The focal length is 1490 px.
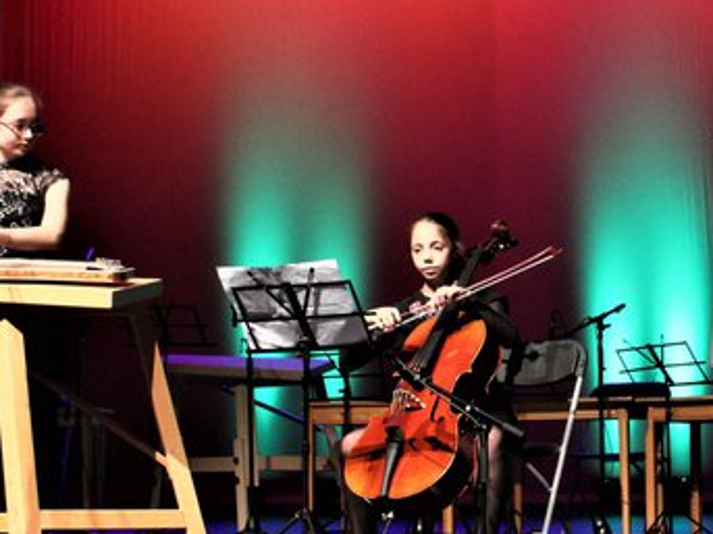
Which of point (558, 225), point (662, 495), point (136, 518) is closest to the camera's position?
point (136, 518)

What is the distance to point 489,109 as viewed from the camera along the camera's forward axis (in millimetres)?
8870

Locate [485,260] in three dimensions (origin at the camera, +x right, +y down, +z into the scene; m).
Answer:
(0.37, -0.02, 4.24)

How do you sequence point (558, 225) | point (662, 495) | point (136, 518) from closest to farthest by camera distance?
point (136, 518) → point (662, 495) → point (558, 225)

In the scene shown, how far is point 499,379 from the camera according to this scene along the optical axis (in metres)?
4.68

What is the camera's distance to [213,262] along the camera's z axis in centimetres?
887

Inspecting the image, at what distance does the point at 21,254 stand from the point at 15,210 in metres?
0.32

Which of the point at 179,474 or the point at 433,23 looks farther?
the point at 433,23

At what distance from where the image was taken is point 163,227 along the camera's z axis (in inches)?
350

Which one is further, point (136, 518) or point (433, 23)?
point (433, 23)

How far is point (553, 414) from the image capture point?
5.99 meters

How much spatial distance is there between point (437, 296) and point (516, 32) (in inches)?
192

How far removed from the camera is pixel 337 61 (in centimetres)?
892

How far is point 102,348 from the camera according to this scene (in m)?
8.91

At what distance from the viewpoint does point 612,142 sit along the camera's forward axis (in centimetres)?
878

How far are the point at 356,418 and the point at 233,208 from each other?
10.4 ft

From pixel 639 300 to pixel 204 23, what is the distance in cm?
305

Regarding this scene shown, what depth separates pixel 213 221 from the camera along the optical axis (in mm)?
8859

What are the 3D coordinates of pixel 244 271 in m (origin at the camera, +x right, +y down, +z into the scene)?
(-0.31, 0.01, 4.10)

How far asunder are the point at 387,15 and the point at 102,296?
212 inches

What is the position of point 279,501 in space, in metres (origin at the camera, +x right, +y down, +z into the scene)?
(-0.46, 1.40, 8.92)

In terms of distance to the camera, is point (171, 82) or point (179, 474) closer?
point (179, 474)

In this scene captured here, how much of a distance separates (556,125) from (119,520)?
17.5 ft
